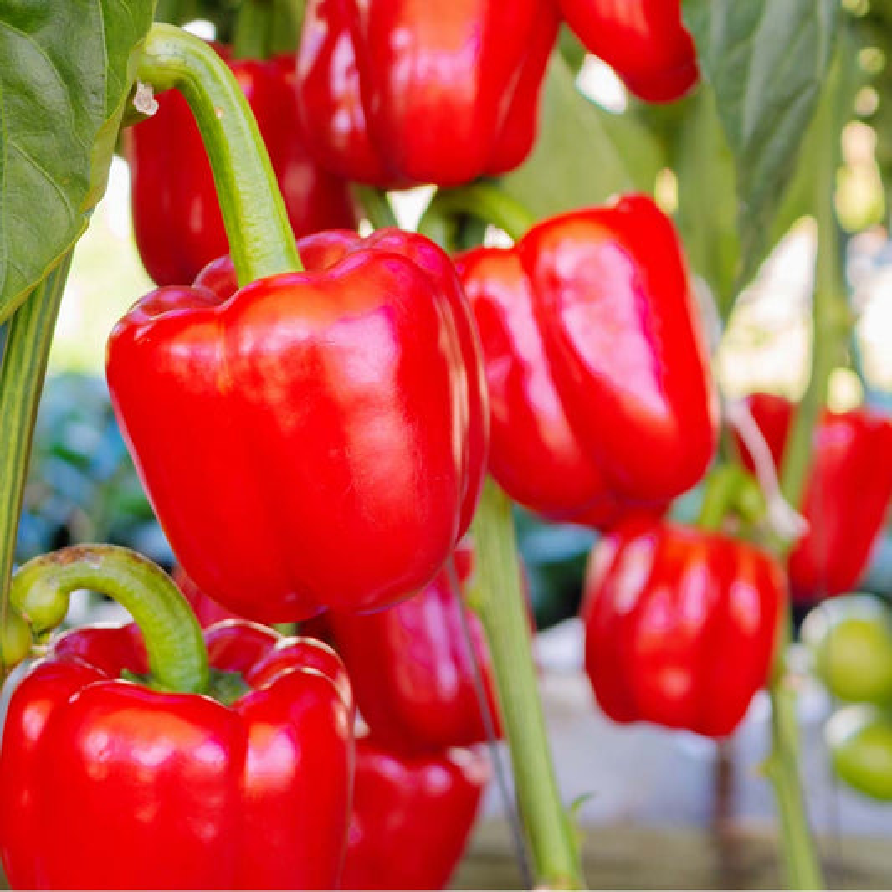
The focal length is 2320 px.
which one is more distant the green pepper stem at pixel (228, 151) or the spot at (546, 39) Answer: the spot at (546, 39)
What is the true 3D distance from the red bell pepper at pixel (308, 425) to the green pepper stem at pixel (228, 151), in cm? Answer: I get 6.4cm.
Camera-wise, the red bell pepper at pixel (308, 425) or the plant stem at pixel (519, 693), which is closer? Answer: That would be the red bell pepper.
